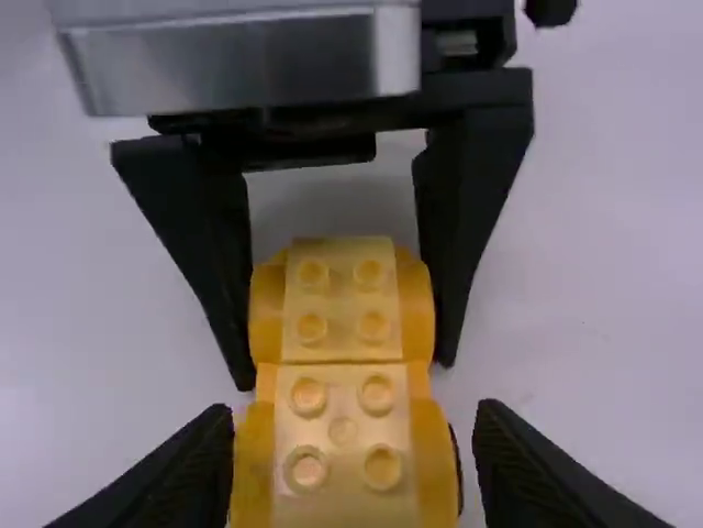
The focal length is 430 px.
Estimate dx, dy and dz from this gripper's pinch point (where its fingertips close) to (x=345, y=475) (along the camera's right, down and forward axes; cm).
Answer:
(-0.2, 1.2, 0.2)

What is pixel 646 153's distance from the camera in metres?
0.204

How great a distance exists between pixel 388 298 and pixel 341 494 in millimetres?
51

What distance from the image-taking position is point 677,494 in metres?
0.130

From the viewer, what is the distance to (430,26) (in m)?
0.102

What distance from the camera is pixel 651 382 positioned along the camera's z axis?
5.80 inches

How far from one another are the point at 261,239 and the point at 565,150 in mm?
149

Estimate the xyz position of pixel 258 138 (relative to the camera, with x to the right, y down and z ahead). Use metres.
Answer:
(-0.030, -0.042, 0.137)

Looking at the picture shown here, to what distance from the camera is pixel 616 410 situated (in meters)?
0.142

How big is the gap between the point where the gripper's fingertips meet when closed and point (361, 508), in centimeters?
1.8

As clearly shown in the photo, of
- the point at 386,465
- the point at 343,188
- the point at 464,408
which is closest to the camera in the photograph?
the point at 386,465

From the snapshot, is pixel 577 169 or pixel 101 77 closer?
pixel 101 77

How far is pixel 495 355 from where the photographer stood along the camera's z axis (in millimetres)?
152

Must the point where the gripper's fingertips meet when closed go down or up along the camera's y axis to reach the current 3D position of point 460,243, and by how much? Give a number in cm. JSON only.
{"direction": "up", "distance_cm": 4.2}

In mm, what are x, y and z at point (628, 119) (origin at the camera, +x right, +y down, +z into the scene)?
(140, -76, 217)

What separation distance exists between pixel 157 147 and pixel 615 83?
24.1 centimetres

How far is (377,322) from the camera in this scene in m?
0.117

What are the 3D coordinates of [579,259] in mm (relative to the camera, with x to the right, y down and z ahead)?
(91, -4, 173)

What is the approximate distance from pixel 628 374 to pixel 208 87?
0.518ft

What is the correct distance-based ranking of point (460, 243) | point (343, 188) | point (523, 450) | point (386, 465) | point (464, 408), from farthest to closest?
point (343, 188) → point (464, 408) → point (460, 243) → point (386, 465) → point (523, 450)

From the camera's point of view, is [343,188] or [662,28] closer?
[343,188]

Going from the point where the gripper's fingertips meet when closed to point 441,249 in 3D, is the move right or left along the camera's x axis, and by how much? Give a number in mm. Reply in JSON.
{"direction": "right", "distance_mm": 25}

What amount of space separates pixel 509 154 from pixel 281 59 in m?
0.064

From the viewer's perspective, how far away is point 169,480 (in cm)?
6.4

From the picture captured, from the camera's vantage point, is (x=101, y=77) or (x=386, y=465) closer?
(x=101, y=77)

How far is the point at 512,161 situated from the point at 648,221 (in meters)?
0.113

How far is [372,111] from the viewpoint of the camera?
107mm
